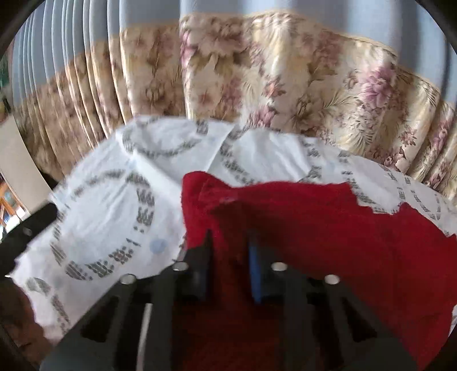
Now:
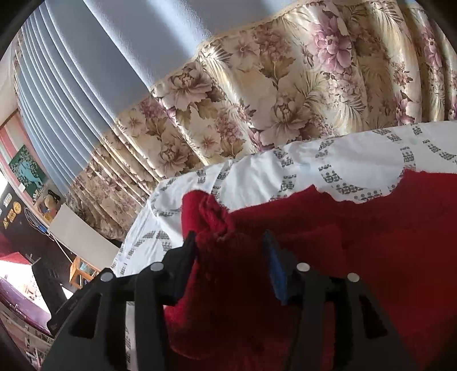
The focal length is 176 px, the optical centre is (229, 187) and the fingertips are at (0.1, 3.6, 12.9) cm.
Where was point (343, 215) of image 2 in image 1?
[363, 217]
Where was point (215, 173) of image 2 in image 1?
[223, 130]
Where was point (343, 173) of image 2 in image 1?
[362, 185]
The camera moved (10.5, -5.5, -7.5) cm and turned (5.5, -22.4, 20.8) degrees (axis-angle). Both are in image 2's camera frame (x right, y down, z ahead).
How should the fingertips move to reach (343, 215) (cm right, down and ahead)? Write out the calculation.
Same point in image 1: (363, 217)
Lens distortion: too large to triangulate
Depth ≈ 15.8 cm
Right of the camera ≈ 12.2 cm
Down from the camera ≈ 2.9 cm
Offset = (right, down, depth) - fingertips = (12.2, 2.9, 15.8) - (0.1, 3.6, 12.9) = (12.1, -0.7, 2.9) cm
Is that point where the fingertips would close? no
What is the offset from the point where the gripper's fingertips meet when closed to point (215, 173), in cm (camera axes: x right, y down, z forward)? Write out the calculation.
Same point in image 1: (223, 130)
Lens distortion: small
With the camera's turn undone = (223, 130) rotated by (-5.5, 22.4, -20.8) degrees = (274, 139)
Parallax in x = 274 - 215 = 59 px
Pixels from centre = 274 - 229 = 45 px
Depth = (focal length × move right - pixels from centre × move ahead) / parallax = (176 × 10.5 - 45 × (-7.5)) / 59 = (1848 - (-337.5)) / 59 = 2185.5 / 59 = 37.0 cm
Right of the camera ≈ -2.9 cm
Down from the camera ≈ -3.1 cm
Offset = (right, down, depth) - fingertips = (-2.9, -3.1, 37.0) - (0.1, 3.6, 12.9) = (-3.0, -6.7, 24.1) cm
Is that point where the fingertips would close? no
